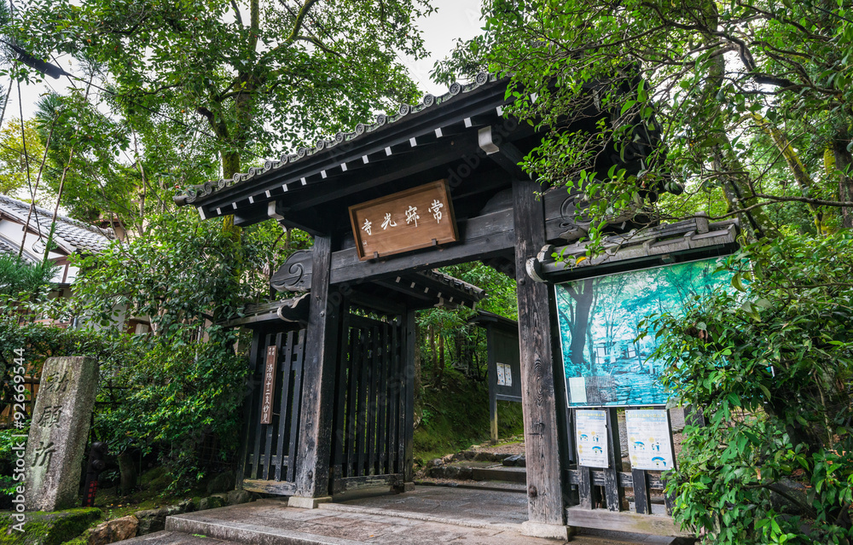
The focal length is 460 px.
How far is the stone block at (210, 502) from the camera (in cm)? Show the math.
Opposite edges: (199, 503), (225, 499)
Actual size ≈ 37.9 cm
Apparent size = √((225 - 199)² + (503 - 499)²) = 26 px
Depth = focal length · actual size / apparent size = 460 · 37.9 / 26 = 670.5 cm
